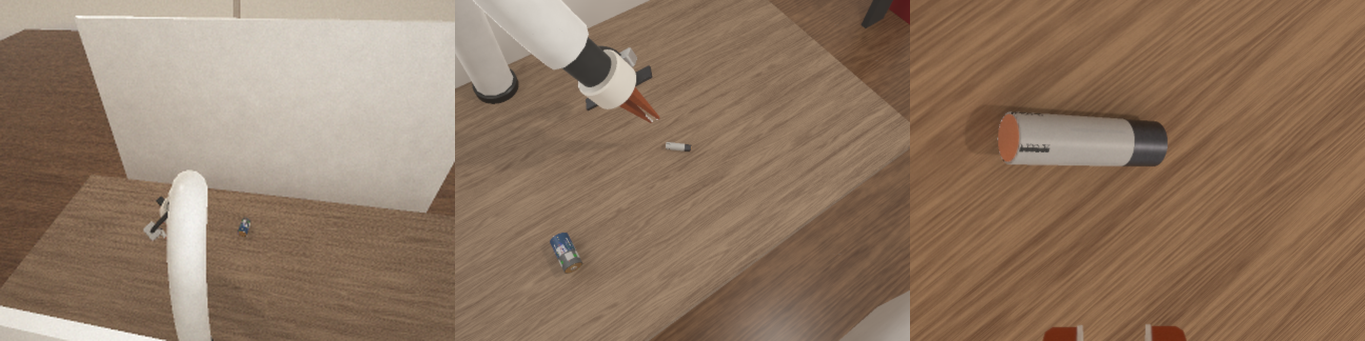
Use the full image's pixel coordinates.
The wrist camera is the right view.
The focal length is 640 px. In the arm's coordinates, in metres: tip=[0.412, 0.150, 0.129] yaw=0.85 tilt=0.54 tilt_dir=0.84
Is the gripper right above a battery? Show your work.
Battery: pixel (1079, 140)
Going straight down, the gripper lands at: (932, 134)
Gap right in the image ≈ 0.037 m
Gap up in the image ≈ -0.005 m
Image right, in the arm's axes = (cos(yaw), sin(yaw)) = (cos(0.85), sin(0.85)) = (0.660, 0.751)
Image up, in the arm's axes = (-sin(yaw), cos(yaw)) = (-0.751, 0.660)
Move = gap right * image right + gap up * image up = 0.037 * (0.660, 0.751) + (-0.005) * (-0.751, 0.660) = (0.028, 0.024) m
Goal = tip + move = (0.412, 0.150) + (0.028, 0.024) = (0.440, 0.174) m
Length of the move = sqrt(0.028^2 + 0.024^2) = 0.037 m
Lined up (within 0.02 m)? 0.037 >= 0.02, so no
